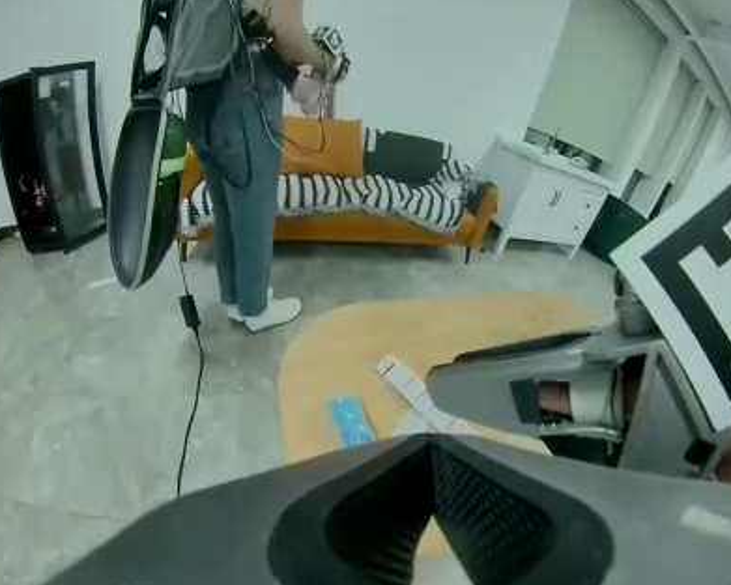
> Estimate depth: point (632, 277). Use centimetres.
About 6.1 cm.
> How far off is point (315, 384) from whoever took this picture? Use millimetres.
About 484 mm.
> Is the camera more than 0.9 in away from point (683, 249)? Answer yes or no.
Yes.
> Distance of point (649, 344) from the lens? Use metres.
About 0.058 m.
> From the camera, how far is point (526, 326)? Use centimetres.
About 66.0 cm.
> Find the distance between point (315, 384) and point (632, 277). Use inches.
About 19.0 in.
